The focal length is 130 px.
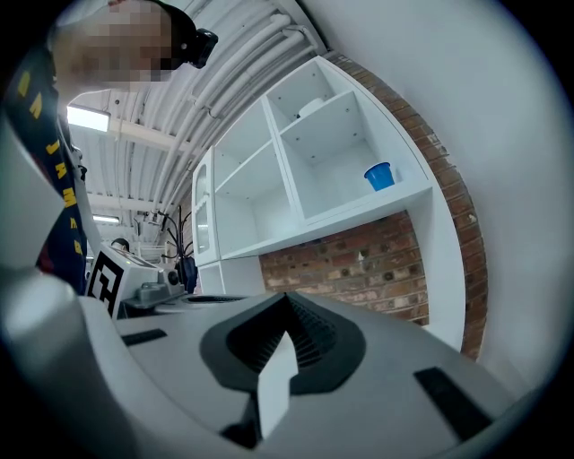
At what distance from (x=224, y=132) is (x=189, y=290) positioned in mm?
1496

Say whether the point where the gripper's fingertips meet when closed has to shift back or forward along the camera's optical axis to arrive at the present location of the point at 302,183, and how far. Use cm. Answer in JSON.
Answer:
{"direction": "forward", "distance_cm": 28.6}

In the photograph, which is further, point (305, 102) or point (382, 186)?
point (305, 102)

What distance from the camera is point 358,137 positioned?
1.444 ft

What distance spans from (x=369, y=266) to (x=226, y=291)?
0.61 meters

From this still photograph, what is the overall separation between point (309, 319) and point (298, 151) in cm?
52.7

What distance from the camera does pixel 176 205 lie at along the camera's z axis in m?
2.41

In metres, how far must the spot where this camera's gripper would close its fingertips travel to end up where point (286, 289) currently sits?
0.68

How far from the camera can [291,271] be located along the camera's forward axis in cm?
70.8

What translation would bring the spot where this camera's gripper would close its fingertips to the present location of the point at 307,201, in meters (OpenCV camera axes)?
(0.063, -0.124, 0.265)

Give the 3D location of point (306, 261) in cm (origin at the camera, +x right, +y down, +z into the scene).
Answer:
(9.6, 17.6, 66.6)

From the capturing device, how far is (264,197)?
0.75 metres

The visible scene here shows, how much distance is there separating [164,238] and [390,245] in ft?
14.56

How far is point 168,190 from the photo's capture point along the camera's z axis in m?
1.85

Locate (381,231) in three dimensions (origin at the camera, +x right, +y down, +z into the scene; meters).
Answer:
(0.383, 0.021, 0.484)

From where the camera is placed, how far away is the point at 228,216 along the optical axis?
2.084 ft

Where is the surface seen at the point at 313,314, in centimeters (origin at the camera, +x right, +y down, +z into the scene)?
(1.6, 5.3, 7.3)

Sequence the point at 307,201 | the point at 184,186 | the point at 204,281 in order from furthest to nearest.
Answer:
the point at 184,186 → the point at 204,281 → the point at 307,201

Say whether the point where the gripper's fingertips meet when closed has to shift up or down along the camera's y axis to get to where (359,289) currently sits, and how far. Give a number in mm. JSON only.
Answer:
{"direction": "down", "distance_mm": 218}

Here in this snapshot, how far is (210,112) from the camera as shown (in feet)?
3.02

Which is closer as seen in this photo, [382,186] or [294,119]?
[382,186]

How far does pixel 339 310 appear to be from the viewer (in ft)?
0.24

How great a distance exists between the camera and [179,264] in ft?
2.60

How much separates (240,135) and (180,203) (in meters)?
2.59

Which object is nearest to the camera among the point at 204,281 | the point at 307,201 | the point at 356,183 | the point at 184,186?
the point at 307,201

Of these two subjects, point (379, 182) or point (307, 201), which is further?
point (307, 201)

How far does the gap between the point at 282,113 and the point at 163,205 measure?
10.013 ft
